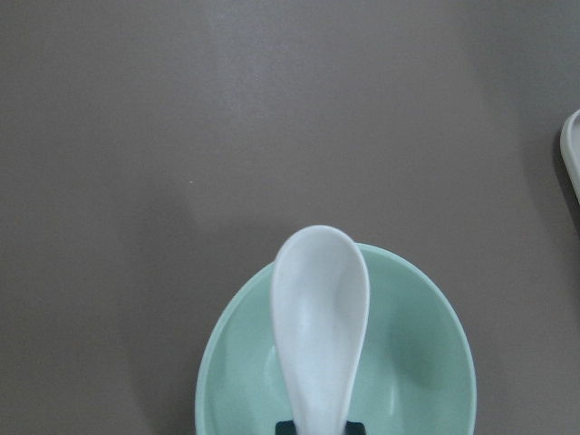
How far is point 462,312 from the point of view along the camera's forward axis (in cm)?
27.7

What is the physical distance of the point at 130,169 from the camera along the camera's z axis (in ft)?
0.769

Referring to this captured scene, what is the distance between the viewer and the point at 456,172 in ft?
0.982

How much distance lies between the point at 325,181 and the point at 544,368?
19.7 centimetres

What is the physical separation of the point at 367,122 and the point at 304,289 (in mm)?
161

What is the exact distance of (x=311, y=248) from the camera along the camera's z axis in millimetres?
171

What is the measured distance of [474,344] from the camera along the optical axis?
0.902 feet

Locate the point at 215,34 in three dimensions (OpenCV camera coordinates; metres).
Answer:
(-0.047, -0.117, 0.266)

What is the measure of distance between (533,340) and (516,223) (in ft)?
0.269

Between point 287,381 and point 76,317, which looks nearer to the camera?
point 287,381

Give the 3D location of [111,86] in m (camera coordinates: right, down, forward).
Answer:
(-0.102, -0.076, 0.241)

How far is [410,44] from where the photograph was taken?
31.1 cm

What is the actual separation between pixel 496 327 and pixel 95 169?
0.269 meters

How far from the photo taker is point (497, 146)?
315 mm

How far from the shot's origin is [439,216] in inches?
11.32

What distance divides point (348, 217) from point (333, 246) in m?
0.095

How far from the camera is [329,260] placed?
0.563ft

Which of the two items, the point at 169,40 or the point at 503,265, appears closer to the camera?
the point at 169,40

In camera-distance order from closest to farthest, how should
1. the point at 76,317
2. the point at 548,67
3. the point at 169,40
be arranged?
the point at 76,317 → the point at 169,40 → the point at 548,67

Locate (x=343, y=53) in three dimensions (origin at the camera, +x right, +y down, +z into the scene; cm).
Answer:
(3.6, -11.6, 29.2)

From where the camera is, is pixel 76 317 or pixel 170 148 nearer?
pixel 76 317

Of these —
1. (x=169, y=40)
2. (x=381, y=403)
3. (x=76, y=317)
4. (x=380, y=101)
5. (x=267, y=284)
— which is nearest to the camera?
(x=267, y=284)

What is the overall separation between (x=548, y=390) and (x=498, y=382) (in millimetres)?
41
